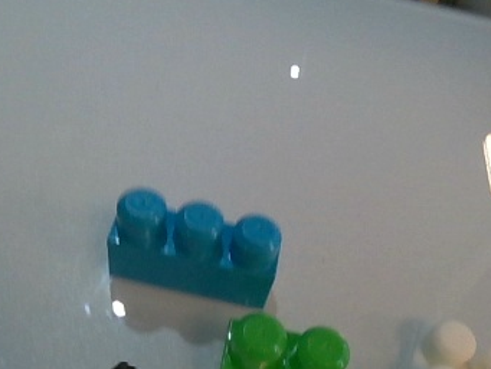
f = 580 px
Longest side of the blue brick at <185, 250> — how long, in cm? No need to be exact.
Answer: 9 centimeters
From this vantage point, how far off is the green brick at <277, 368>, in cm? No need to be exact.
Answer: 28 centimeters
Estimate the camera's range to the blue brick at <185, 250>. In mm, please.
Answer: 309 millimeters
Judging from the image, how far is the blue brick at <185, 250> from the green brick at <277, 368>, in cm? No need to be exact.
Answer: 8 centimeters
